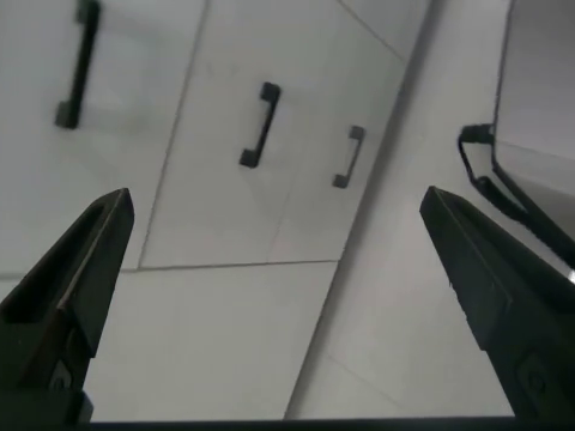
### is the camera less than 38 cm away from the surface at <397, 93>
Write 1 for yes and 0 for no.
0

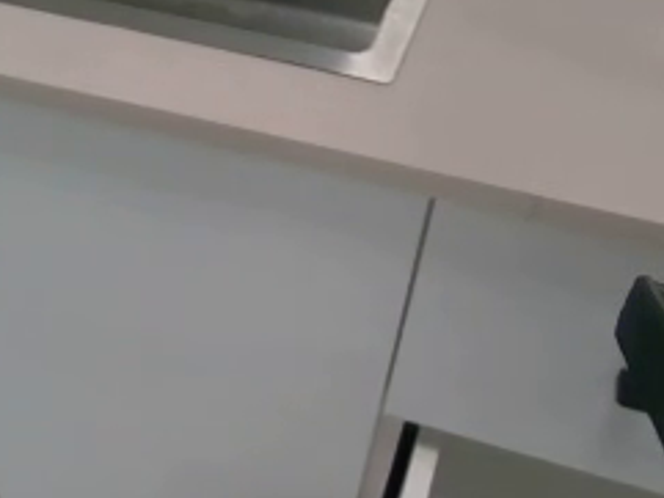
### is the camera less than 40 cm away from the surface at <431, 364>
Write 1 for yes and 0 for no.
0

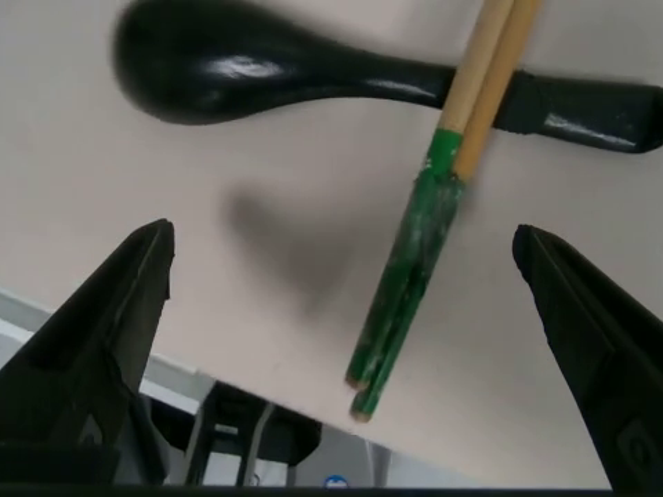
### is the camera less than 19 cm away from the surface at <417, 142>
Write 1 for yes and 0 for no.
1

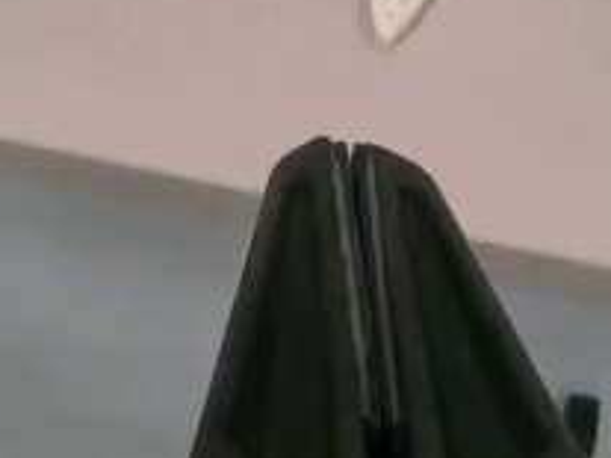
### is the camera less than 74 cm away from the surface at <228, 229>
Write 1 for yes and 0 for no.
1

